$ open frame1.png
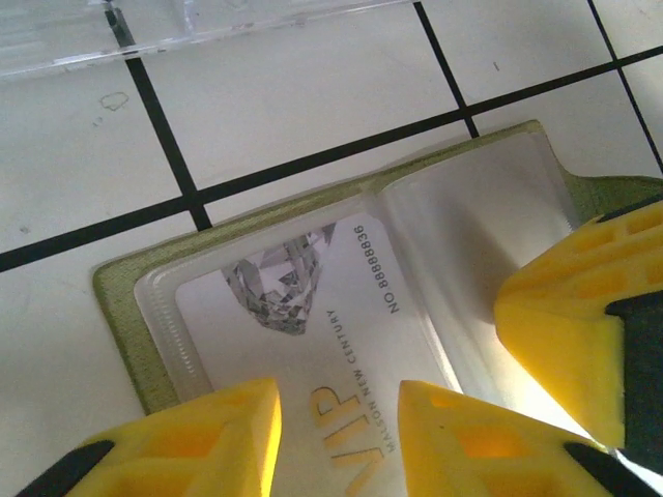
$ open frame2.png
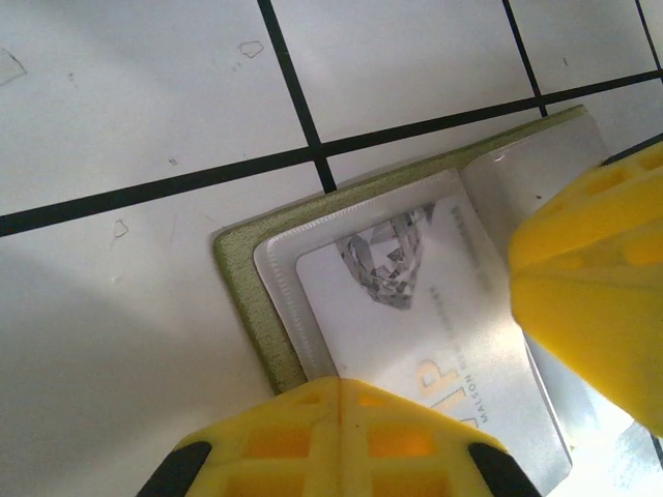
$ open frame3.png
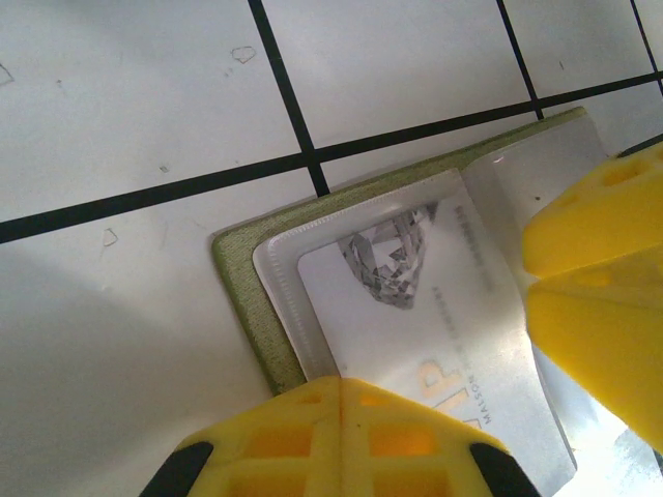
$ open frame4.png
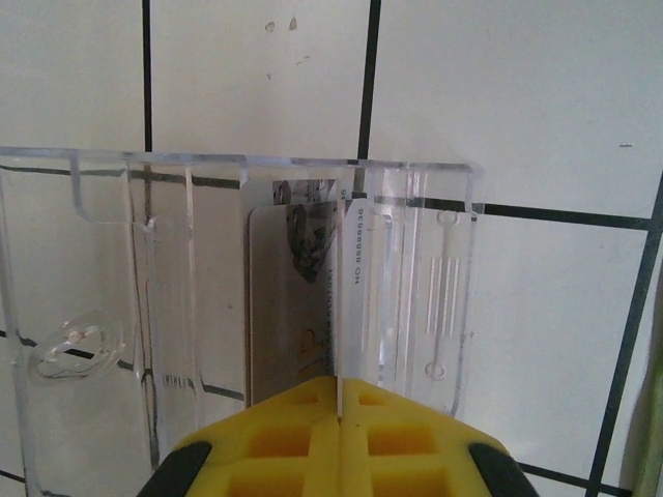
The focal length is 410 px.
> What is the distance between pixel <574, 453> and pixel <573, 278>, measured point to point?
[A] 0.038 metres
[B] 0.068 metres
B
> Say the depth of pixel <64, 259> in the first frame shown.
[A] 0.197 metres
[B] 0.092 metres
B
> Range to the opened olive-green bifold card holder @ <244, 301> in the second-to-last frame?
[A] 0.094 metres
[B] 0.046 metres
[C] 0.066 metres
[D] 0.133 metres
A
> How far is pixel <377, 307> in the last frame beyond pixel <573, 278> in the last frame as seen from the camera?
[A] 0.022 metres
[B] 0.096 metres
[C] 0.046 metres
A
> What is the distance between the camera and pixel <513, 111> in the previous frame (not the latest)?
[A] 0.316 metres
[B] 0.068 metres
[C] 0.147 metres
C
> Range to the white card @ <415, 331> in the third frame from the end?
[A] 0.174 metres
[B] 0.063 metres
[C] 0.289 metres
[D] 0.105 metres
D
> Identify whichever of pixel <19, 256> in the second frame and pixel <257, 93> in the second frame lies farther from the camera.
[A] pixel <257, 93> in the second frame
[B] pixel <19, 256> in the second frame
A
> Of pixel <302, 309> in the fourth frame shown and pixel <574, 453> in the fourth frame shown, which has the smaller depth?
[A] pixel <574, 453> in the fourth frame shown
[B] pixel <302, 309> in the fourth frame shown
B
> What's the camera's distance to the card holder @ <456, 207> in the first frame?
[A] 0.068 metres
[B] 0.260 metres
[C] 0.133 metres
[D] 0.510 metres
C
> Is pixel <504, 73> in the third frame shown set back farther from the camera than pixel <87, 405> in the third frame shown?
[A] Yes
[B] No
A
